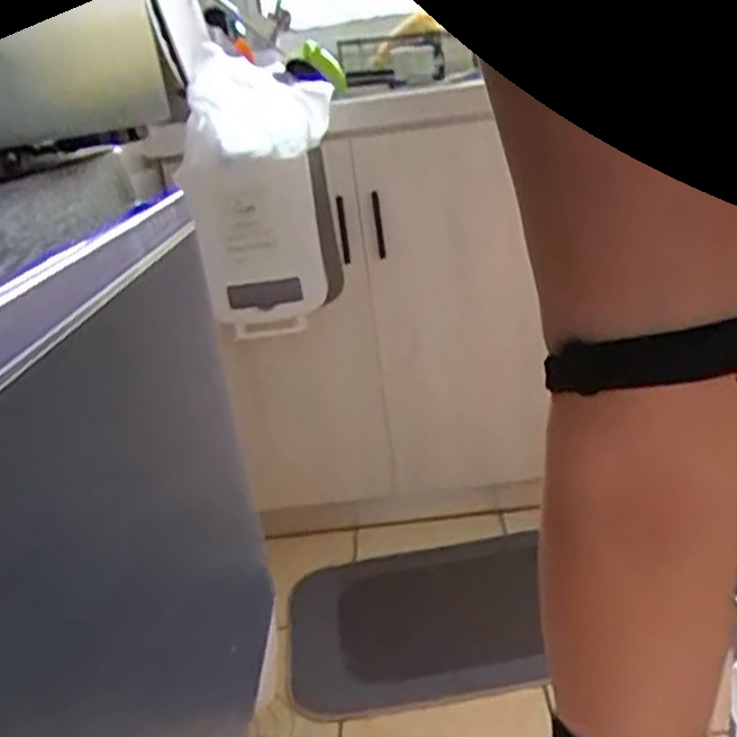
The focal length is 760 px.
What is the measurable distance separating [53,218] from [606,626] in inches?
11.82

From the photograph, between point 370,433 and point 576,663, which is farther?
point 370,433

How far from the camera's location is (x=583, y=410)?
314 millimetres

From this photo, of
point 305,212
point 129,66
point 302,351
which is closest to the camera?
point 129,66

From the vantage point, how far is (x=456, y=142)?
1.421 metres

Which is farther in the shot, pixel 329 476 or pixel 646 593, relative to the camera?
pixel 329 476

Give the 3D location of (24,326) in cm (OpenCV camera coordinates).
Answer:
(-10.7, -1.3, 23.7)

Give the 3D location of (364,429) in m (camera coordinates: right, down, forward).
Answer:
(-0.008, 0.120, 1.495)

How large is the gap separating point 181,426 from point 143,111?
0.784 ft

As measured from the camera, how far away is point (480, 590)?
4.591 ft

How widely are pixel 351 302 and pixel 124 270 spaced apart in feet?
3.507

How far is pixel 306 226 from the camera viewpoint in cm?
122.6

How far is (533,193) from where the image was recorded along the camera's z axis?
1.016 ft

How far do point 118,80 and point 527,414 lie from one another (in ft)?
3.958

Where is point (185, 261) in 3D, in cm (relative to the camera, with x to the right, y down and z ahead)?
(-10.3, -6.1, 43.3)

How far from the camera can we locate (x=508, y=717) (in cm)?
115.8

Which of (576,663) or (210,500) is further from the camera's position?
(210,500)

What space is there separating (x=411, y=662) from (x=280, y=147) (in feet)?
2.869

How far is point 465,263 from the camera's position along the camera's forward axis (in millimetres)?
1442

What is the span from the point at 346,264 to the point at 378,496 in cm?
50.0

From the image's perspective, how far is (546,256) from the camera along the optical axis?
1.019ft

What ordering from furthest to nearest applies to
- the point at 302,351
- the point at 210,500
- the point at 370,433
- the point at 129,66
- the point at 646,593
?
the point at 370,433 > the point at 302,351 > the point at 129,66 > the point at 210,500 > the point at 646,593

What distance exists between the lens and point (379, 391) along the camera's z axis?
1.469 metres
